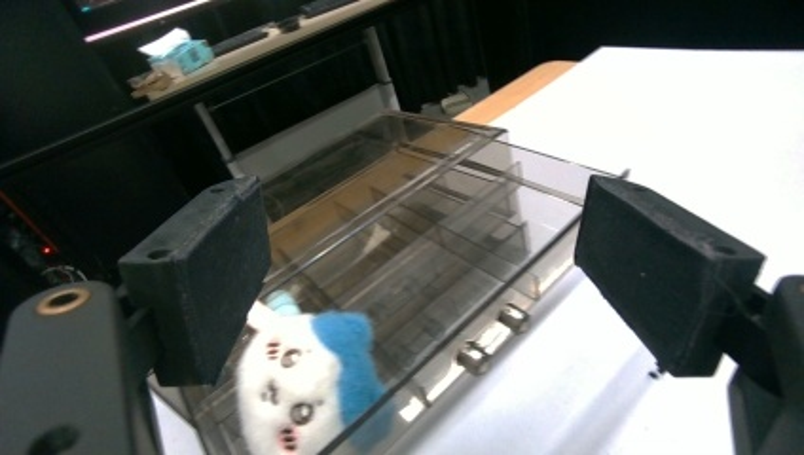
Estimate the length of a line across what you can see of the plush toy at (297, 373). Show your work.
True size: about 5.4 cm
Opposite edges: (237, 373), (374, 373)
Apparent size = 374 - 237 = 137 px
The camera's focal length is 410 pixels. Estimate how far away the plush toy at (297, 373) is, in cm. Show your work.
Distance = focal length * true size / apparent size = 410 * 5.4 / 137 = 16.2 cm
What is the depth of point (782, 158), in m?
0.322
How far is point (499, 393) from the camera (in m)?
0.234
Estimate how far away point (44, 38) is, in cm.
114.3
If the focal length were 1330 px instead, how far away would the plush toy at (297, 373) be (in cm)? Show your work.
Distance = focal length * true size / apparent size = 1330 * 5.4 / 137 = 52.4 cm
